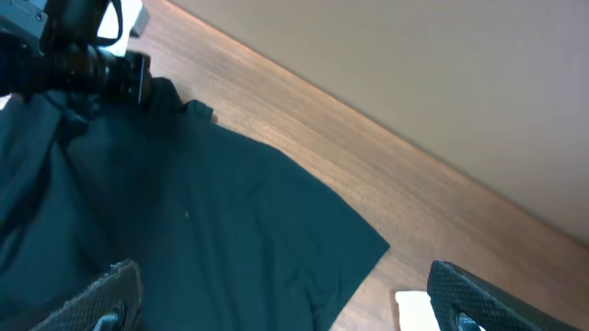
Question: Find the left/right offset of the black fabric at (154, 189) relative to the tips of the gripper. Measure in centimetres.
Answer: Probably 19.4 cm left.

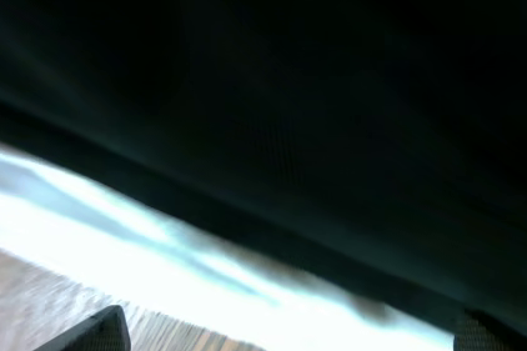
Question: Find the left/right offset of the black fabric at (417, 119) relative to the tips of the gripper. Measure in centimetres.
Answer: Probably 2.9 cm right.

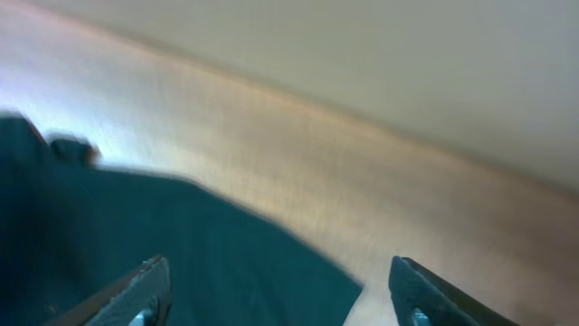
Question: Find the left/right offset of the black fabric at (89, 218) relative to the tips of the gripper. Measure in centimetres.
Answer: Probably 21.9 cm left.

